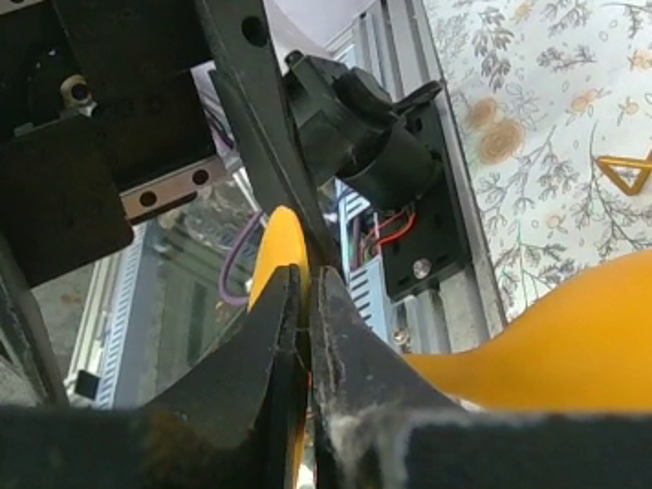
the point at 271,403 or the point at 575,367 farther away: point at 575,367
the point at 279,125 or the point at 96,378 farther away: point at 96,378
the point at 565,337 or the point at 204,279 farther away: point at 204,279
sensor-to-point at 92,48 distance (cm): 20
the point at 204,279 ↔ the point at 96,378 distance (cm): 17
